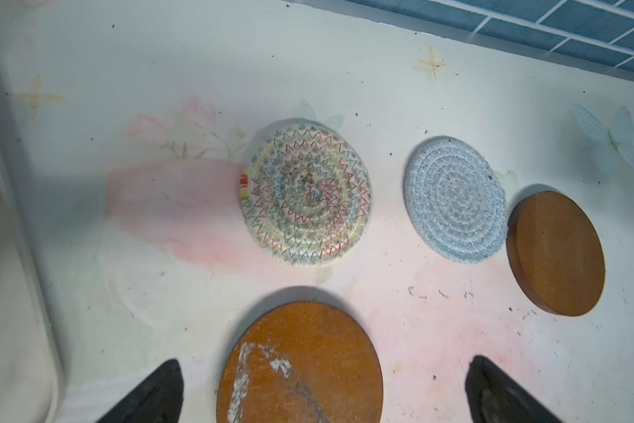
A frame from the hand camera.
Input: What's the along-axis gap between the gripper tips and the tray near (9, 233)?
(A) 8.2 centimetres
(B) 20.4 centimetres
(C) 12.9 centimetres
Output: (A)
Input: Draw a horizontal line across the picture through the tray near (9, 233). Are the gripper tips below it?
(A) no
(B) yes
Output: (B)
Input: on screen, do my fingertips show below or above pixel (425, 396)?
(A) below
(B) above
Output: (B)
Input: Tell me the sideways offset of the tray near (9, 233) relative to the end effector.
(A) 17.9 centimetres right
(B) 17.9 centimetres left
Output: (B)
